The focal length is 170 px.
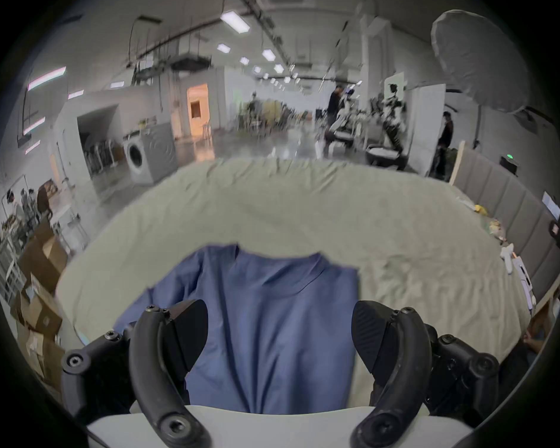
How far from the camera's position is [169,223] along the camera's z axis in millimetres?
443

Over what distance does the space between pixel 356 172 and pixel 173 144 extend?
98.69 inches

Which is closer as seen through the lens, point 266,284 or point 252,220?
point 266,284

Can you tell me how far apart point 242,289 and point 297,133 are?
5730 millimetres

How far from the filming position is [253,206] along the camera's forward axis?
51.4 centimetres

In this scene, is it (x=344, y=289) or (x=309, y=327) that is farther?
(x=344, y=289)

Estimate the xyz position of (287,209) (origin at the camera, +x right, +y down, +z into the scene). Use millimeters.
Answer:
(23, -43, 498)

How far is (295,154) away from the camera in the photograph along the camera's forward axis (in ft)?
10.003

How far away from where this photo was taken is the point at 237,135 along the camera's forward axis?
5.036 metres

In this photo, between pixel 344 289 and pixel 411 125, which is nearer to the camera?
pixel 344 289

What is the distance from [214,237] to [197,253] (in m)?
0.074

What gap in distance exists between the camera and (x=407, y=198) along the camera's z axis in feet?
1.948

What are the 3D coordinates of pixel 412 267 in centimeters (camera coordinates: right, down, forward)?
(31.5, 10.3, 31.1)

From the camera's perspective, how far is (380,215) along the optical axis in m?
0.484

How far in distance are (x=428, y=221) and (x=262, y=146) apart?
3.724 meters

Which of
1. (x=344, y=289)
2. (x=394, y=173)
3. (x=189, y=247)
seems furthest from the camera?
(x=394, y=173)

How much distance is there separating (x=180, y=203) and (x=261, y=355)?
21.53 inches

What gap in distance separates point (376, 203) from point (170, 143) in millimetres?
2651

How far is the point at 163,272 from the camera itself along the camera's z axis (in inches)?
11.98

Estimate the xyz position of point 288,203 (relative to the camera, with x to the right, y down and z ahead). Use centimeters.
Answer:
(2.7, -6.4, 52.8)

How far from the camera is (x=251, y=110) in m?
4.887

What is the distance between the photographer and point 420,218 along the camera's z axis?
18.81 inches

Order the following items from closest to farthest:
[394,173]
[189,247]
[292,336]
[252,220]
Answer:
[292,336] → [189,247] → [252,220] → [394,173]
